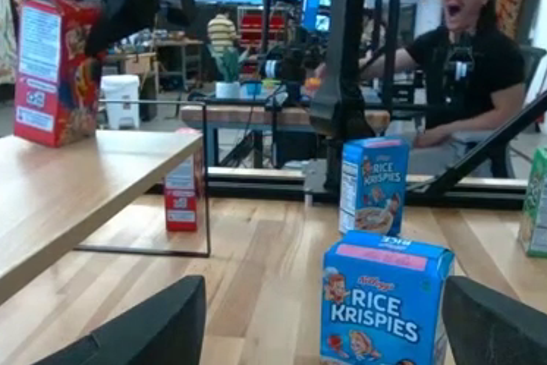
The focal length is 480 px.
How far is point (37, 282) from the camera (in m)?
0.510
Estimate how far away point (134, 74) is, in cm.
418.9
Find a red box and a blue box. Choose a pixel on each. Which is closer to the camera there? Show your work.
Red box: pixel (52, 66), depth ≈ 41.6 cm
Blue box: pixel (386, 333), depth ≈ 29.2 cm
Compare the depths: 29.2 < 41.6
Answer: blue box
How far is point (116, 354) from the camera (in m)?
0.068
